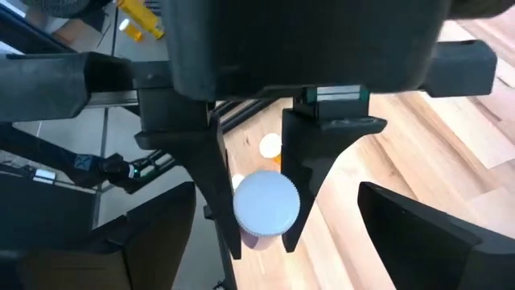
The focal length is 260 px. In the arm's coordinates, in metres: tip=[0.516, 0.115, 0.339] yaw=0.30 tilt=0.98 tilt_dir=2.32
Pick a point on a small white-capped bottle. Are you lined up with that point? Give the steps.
Small white-capped bottle: at (265, 204)
Where the gripper would land, going straight down: (279, 191)
Gap right in the picture ≈ -0.005 m
Gap up in the picture ≈ -0.006 m
Picture right, in the arm's axes = (cos(yaw), sin(yaw)) = (cos(0.30), sin(0.30)) = (0.955, 0.296)
Picture up, in the arm's axes = (-sin(yaw), cos(yaw)) = (-0.296, 0.955)
Move = gap right * picture right + gap up * picture up = -0.005 * (0.955, 0.296) + (-0.006) * (-0.296, 0.955) = (-0.003, -0.007) m
Goal = tip + move = (0.516, 0.115) + (-0.003, -0.007) = (0.513, 0.108) m
Distance to move = sqrt((-0.003)^2 + (-0.007)^2) = 0.008 m
Lined up (within 0.02 m)? 0.008 < 0.02, so yes
